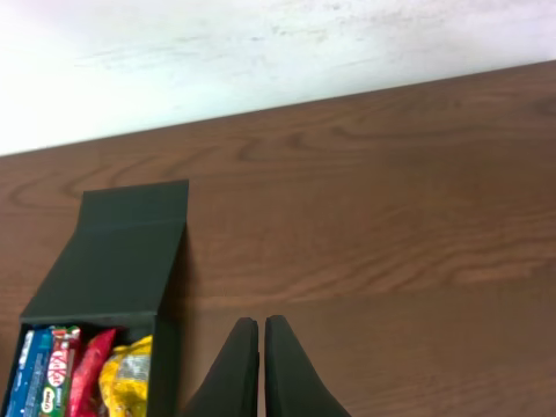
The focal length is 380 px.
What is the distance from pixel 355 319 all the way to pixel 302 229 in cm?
14.8

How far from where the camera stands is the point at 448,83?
66.2 cm

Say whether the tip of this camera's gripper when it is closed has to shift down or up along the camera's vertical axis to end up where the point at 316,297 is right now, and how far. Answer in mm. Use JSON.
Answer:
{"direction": "down", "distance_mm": 89}

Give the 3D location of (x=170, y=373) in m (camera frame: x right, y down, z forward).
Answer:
(-0.141, 0.218, 0.487)

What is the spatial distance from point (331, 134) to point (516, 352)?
0.400 m

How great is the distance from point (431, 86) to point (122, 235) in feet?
1.912

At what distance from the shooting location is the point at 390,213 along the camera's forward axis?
570 mm

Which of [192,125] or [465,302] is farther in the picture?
[192,125]

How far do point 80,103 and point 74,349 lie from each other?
42.9cm

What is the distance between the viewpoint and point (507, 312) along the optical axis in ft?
1.614

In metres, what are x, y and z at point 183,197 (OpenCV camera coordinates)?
(-0.160, -0.019, 0.627)

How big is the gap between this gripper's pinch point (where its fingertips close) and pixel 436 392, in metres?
0.457

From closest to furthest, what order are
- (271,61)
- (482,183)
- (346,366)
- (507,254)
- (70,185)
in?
(346,366) < (507,254) < (482,183) < (271,61) < (70,185)

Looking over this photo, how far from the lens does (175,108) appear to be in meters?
0.687

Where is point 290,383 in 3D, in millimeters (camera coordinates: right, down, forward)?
(2, 29, 62)

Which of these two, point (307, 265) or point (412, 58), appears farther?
point (412, 58)

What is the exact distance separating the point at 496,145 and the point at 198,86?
1.620ft

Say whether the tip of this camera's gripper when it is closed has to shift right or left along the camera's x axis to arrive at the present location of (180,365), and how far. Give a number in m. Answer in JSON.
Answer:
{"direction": "left", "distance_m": 0.130}

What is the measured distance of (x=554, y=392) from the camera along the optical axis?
44.9 centimetres

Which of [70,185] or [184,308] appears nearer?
[184,308]

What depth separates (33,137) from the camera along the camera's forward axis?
2.357 ft

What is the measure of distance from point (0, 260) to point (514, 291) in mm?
797

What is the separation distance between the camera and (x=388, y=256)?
0.542 m

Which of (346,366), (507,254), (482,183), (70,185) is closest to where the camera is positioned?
(346,366)

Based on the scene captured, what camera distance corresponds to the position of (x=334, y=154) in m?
0.629

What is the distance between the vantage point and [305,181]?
24.14 inches

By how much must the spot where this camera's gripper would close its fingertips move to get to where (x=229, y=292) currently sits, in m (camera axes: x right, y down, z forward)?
(-0.065, 0.089, 0.454)
